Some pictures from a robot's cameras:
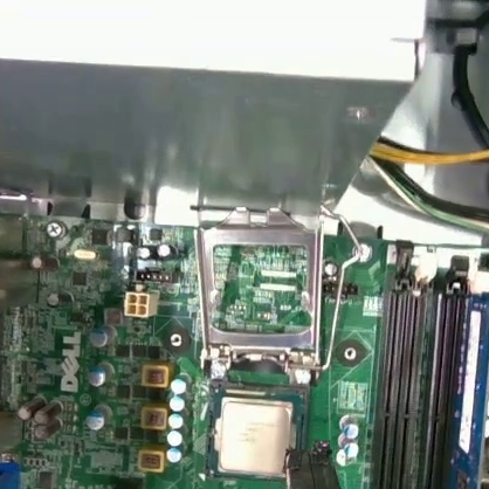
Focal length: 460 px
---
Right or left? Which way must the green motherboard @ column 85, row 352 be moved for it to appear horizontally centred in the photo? Right.
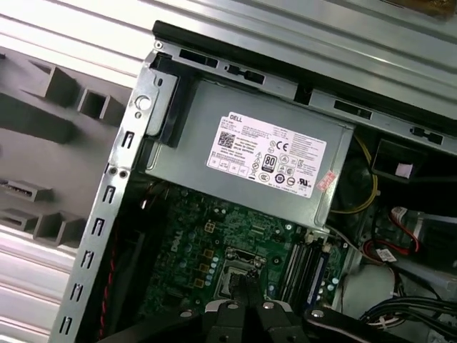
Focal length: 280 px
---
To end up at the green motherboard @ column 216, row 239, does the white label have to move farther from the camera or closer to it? Farther.
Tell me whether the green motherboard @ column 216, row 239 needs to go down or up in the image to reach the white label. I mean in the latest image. Up.
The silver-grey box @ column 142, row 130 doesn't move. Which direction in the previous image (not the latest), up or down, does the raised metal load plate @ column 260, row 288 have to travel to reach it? Up.
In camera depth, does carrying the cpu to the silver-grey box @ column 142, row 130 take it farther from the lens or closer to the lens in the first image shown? Closer.
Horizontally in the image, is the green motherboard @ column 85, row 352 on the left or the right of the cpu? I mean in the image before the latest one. Left.
